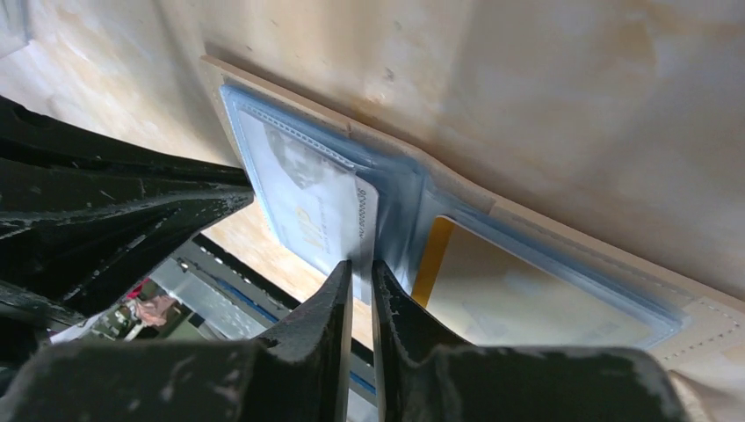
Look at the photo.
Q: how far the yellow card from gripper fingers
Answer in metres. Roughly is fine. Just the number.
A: 0.06
